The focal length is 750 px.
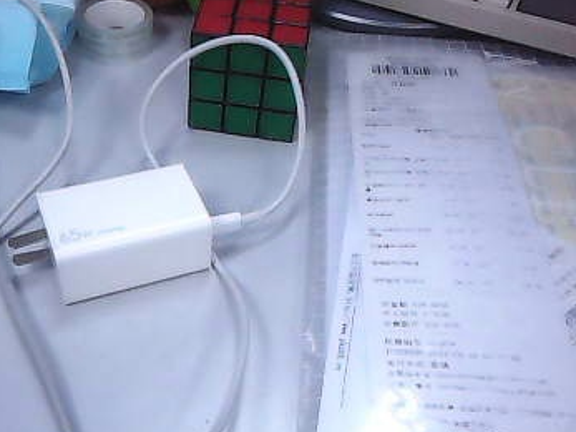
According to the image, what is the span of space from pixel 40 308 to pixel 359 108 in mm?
204

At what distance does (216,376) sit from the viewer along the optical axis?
0.294 meters

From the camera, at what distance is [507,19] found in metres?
0.457

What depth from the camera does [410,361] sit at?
298 mm

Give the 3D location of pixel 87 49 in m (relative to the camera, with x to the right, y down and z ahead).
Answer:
(-0.121, -0.100, 0.451)

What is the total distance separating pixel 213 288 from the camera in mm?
327

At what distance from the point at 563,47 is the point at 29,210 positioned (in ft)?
1.018

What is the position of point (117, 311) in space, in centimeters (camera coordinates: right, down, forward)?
(-7.2, 4.0, 31.2)

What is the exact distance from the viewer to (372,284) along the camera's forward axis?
32.6cm

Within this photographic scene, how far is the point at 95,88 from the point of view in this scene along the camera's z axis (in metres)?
0.428

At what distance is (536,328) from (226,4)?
216 millimetres

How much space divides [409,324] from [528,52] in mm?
232

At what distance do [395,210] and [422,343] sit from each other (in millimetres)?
77

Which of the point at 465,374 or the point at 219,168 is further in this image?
the point at 219,168

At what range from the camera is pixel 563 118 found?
16.60 inches

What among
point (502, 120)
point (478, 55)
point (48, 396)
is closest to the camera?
point (48, 396)

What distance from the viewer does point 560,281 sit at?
1.093 feet

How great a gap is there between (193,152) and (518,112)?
6.92 inches

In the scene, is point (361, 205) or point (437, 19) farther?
point (437, 19)

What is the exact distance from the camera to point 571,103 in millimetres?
433

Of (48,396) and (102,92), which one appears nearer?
(48,396)

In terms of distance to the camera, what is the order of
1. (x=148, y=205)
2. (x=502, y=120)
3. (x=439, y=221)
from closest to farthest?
(x=148, y=205) → (x=439, y=221) → (x=502, y=120)

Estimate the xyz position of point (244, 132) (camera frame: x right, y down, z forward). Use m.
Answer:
(-0.023, -0.045, 0.406)
